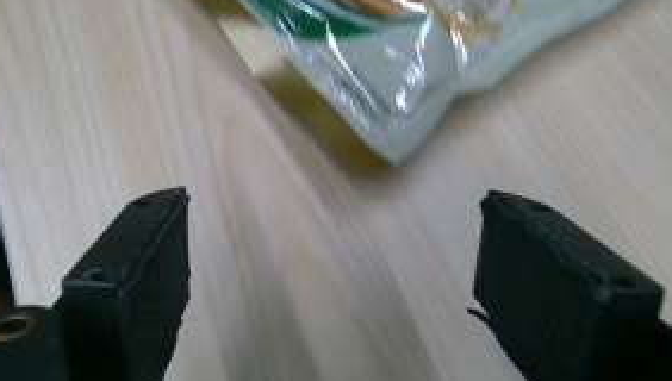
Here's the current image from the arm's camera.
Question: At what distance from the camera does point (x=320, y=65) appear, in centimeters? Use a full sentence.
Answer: From where the picture was taken, point (x=320, y=65) is about 14.5 centimeters away.

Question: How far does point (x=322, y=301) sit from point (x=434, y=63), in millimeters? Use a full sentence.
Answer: The 3D distance between point (x=434, y=63) and point (x=322, y=301) comes to 74 millimeters.

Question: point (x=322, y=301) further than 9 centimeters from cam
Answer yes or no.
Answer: Yes

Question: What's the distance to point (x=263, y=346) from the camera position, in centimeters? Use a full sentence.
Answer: The range from the camera to point (x=263, y=346) is 12.5 centimeters.

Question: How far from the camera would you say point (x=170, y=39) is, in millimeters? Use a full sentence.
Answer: Looking through the camera, point (x=170, y=39) is about 159 millimeters away.

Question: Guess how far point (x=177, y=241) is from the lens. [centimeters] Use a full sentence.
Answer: The camera is separated from point (x=177, y=241) by 8.8 centimeters.

